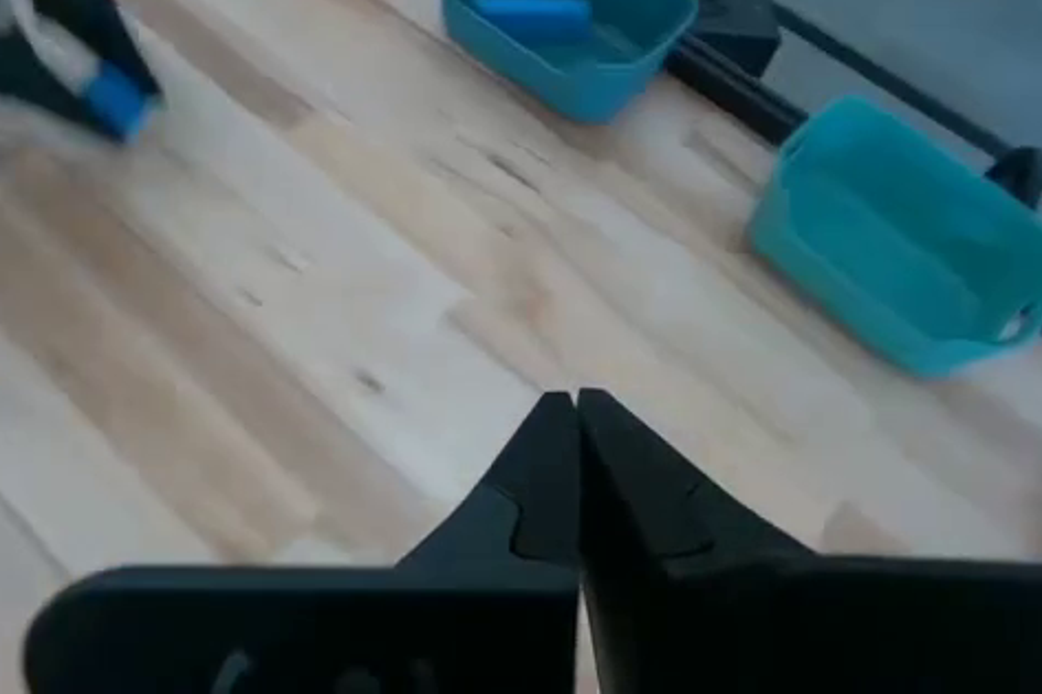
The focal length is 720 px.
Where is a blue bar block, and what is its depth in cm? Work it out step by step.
Pixel: (538, 18)
Opposite edges: (482, 16), (590, 20)
Apparent span = √((590 - 482)² + (20 - 16)²) = 108 px
Real span ≈ 7.3 cm
Distance from the camera = focal length · real span / apparent span = 720 · 7.3 / 108 = 48.7 cm
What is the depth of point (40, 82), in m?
0.337
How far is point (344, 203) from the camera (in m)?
0.400
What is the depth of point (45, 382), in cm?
32.8
